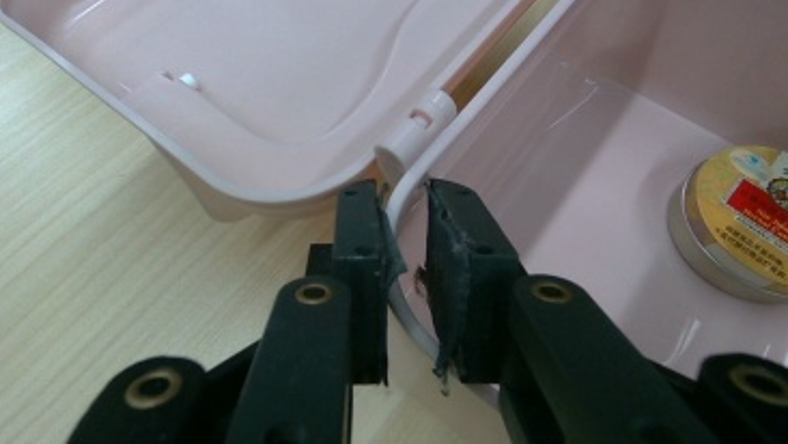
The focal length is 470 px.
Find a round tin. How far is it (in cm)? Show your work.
Pixel: (743, 212)
Edge pixels: (744, 147), (744, 298)
Size in pixels = 298 - 147 = 151 px
Actual size ≈ 7.0 cm
Depth = focal length · actual size / size in pixels = 470 · 7.0 / 151 = 21.8 cm
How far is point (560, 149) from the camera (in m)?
0.248
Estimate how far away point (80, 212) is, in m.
0.234
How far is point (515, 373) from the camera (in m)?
0.072
